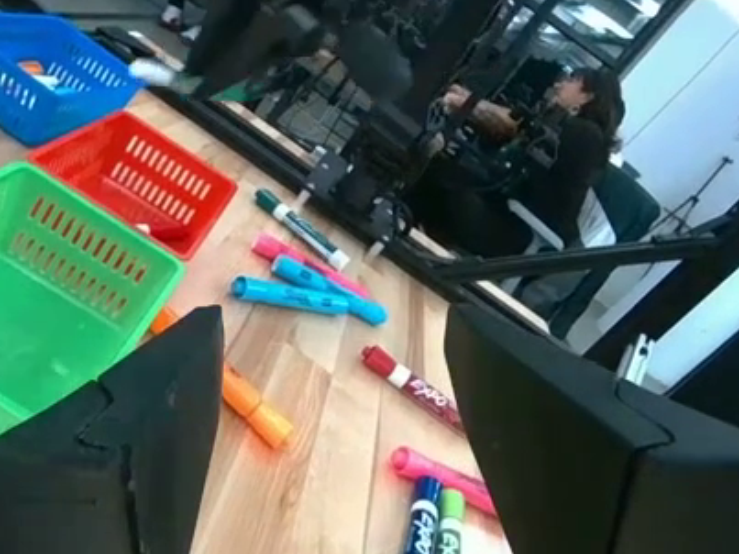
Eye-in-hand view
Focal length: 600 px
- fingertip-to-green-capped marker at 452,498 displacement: 0.098 m to the right; 0.241 m down; 0.209 m forward.
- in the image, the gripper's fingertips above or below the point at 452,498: Above.
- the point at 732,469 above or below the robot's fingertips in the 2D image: Below.
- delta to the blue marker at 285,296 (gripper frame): 0.012 m to the left; 0.158 m down; 0.338 m forward.
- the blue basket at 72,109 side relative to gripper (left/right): Left.
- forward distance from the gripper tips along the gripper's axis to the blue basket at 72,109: 0.376 m.
